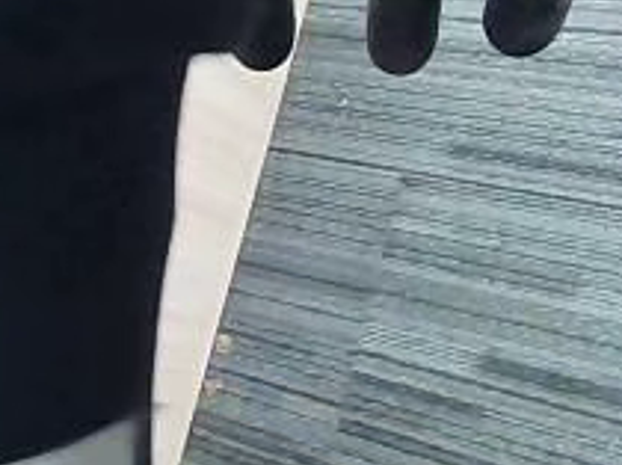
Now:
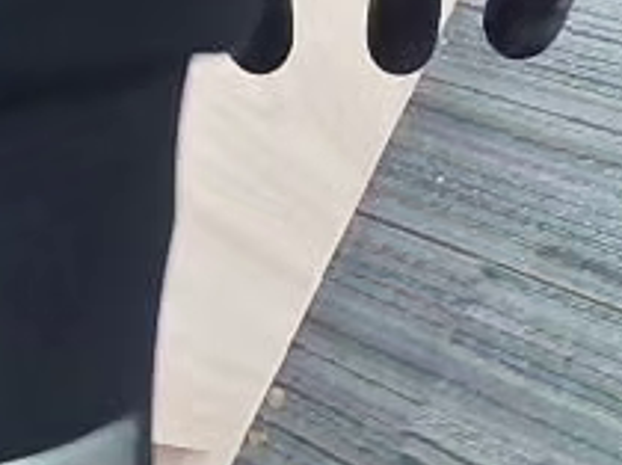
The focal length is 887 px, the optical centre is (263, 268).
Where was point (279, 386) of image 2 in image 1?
[225, 332]
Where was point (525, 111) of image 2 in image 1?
hidden
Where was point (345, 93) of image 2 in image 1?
hidden
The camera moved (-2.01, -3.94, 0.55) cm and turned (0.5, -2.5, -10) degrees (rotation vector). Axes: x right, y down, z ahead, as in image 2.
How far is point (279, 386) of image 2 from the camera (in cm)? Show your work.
In image 1: (225, 332)
Lens distortion: small
With the camera's turn undone = (225, 332) rotated by (-0.5, 2.5, 10) degrees = (252, 335)
Parallax in y = 335 - 386 = -51 px
Pixels from centre = 335 - 268 = 67 px
Depth = (focal length * move down - pixels from centre * move ahead) / parallax = (887 * (-3.94) - 67 * 0.55) / (-51) = (-3494.78 - 36.85) / (-51) = -3531.63 / (-51) = 69.2 cm
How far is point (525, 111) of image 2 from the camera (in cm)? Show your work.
In image 1: hidden, so can't triangulate
Depth by eye ~ 66.5 cm
